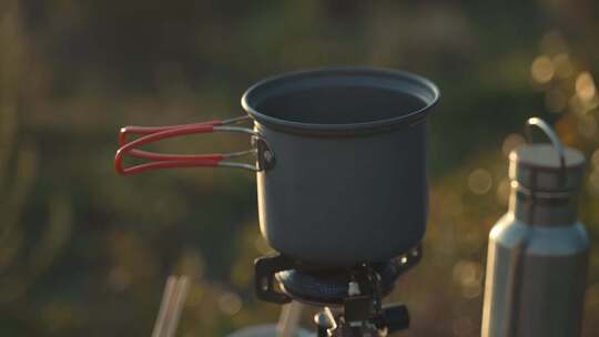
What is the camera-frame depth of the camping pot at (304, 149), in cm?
146.9
